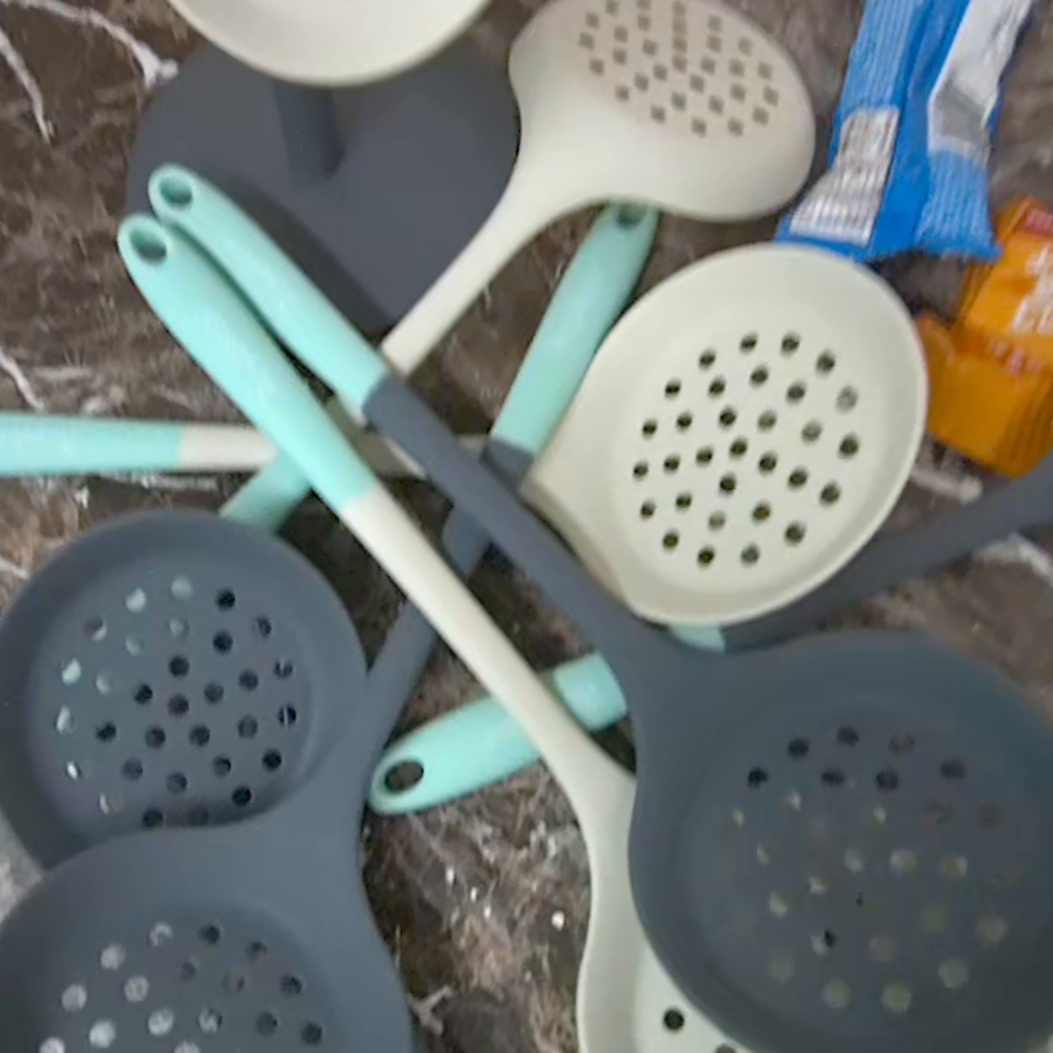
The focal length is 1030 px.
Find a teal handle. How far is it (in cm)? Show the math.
Pixel: (183, 284)
Opposite edges: (130, 216), (353, 502)
Size in the image = √((353 - 130)² + (502 - 216)²) = 363 px
Real size ≈ 10.9 cm
Distance from the camera = focal length × real size / size in the image = 1030 × 10.9 / 363 = 30.9 cm
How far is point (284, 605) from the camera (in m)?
0.291
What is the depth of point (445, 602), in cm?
28.6
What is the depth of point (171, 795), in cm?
29.1
